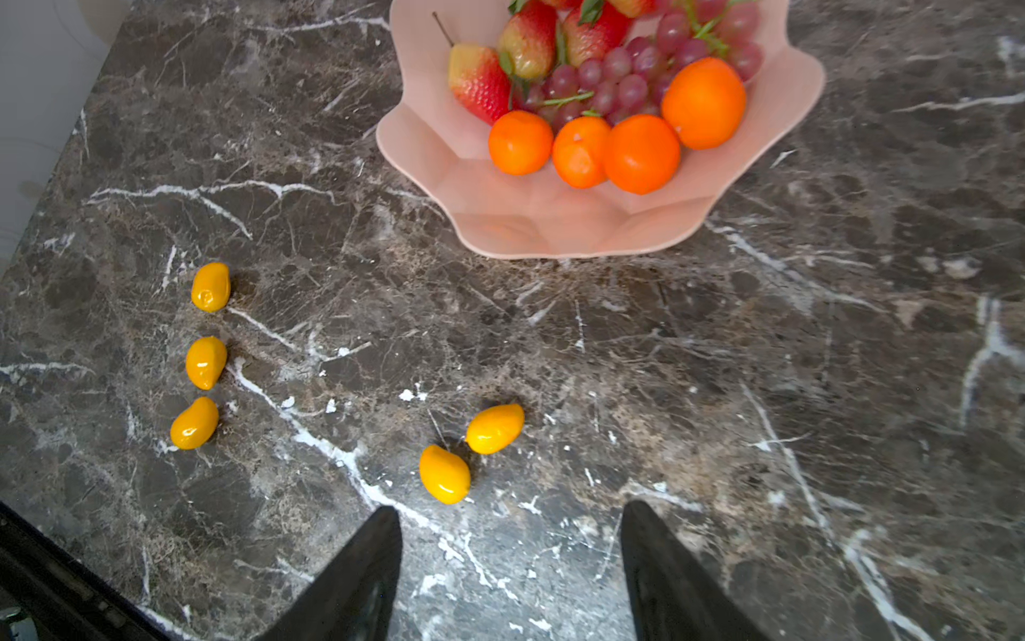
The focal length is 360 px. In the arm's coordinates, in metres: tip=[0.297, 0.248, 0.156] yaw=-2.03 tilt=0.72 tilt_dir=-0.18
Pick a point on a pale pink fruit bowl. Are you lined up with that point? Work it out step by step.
Pale pink fruit bowl: at (554, 222)
Where the gripper would land if lowered vertically: (562, 449)
Gap right in the image ≈ 0.004 m
Gap up in the image ≈ 0.132 m
Image right, in the arm's axes = (cos(yaw), sin(yaw)) = (cos(-2.03), sin(-2.03)) = (-0.443, -0.896)
Image up, in the arm's axes = (-sin(yaw), cos(yaw)) = (0.896, -0.443)
Move = gap right * image right + gap up * image up = 0.004 * (-0.443, -0.896) + 0.132 * (0.896, -0.443) = (0.117, -0.062) m
Goal = tip + move = (0.297, 0.248) + (0.117, -0.062) = (0.414, 0.186) m
Length of the move = sqrt(0.117^2 + (-0.062)^2) = 0.132 m
Lined up (within 0.02 m)? 0.132 >= 0.02, so no
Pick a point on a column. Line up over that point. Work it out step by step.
Column: at (204, 361)
Where the gripper would land if lowered vertically: (562, 449)
Gap right in the image ≈ -0.278 m
Gap up in the image ≈ 0.059 m
Image right, in the arm's axes = (cos(yaw), sin(yaw)) = (cos(-2.03), sin(-2.03)) = (-0.443, -0.896)
Image up, in the arm's axes = (-sin(yaw), cos(yaw)) = (0.896, -0.443)
Move = gap right * image right + gap up * image up = -0.278 * (-0.443, -0.896) + 0.059 * (0.896, -0.443) = (0.176, 0.223) m
Goal = tip + move = (0.297, 0.248) + (0.176, 0.223) = (0.473, 0.471) m
Length of the move = sqrt(0.176^2 + 0.223^2) = 0.284 m
Lined up before the move (within 0.02 m)? 0.284 >= 0.02, so no
